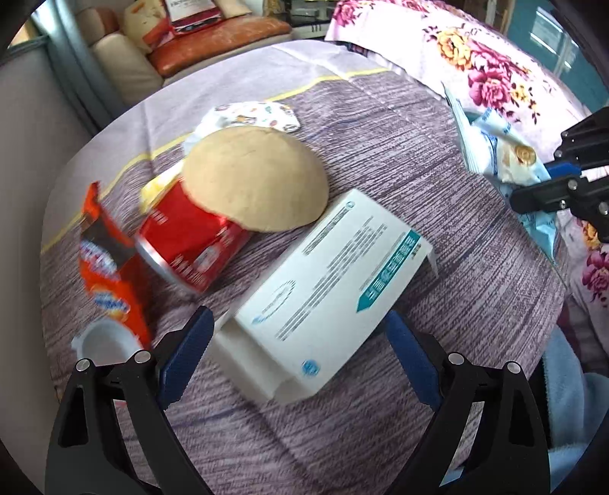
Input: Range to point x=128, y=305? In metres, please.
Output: The z-distance from the camera to point x=128, y=305 is 0.108 metres.
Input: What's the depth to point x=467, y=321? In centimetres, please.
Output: Measured from the camera, point x=467, y=321 is 12.5 centimetres away.
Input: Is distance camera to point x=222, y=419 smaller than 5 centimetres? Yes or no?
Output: no
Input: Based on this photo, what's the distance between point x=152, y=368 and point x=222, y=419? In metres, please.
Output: Going straight from point x=152, y=368 to point x=222, y=419 covers 0.078 metres.
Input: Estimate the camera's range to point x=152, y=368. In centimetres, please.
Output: Point x=152, y=368 has a depth from the camera of 6.4 centimetres.
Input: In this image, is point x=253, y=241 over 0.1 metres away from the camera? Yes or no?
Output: yes
